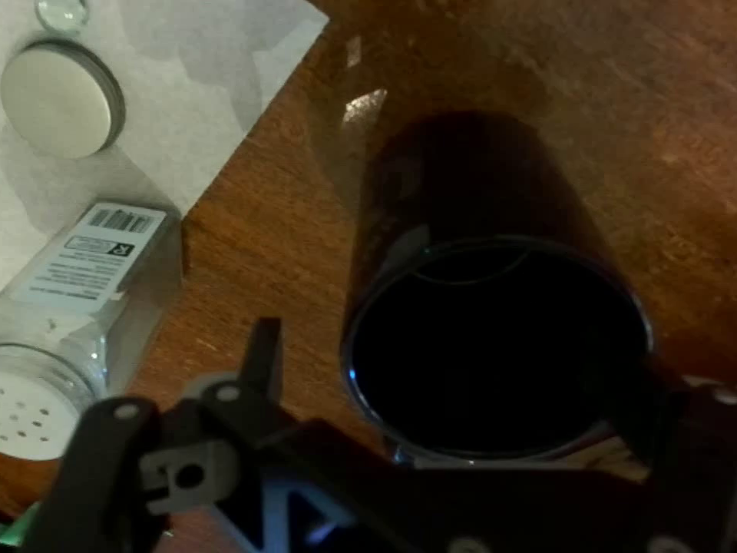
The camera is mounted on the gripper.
1. what depth is point (46,213) at
[cm]
~24 cm.
2. At which pixel can you see a metal lid, and how far away, in cm?
(57,99), 20 cm
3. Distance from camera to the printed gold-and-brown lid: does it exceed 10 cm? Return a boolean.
Printed gold-and-brown lid not visible.
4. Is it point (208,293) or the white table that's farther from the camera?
Not found.
